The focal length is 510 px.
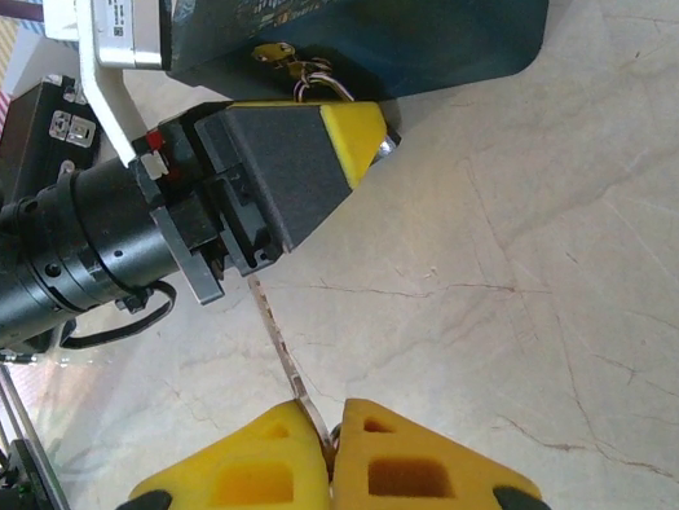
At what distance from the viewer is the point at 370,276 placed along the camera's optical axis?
0.768ft

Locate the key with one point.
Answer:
[281,344]

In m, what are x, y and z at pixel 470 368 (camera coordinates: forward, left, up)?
(0.192, -0.048, -0.042)

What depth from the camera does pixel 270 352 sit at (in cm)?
27.4

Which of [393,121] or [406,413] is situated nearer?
[406,413]

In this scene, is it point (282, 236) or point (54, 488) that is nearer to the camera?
point (282, 236)

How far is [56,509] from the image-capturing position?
43.5 cm

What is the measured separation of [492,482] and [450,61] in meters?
0.167

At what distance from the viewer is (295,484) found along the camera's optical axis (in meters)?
0.067

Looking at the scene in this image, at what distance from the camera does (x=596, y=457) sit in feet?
0.516

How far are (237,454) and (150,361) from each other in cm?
32.3

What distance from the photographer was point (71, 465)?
1.421 feet

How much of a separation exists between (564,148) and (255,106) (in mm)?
111

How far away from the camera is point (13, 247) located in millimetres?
181

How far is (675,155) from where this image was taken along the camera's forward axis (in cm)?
15.7

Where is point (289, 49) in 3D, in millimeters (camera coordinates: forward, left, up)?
(198, 20, 81)

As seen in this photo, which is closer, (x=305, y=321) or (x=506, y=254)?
(x=506, y=254)

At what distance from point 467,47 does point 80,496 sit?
43.7 centimetres
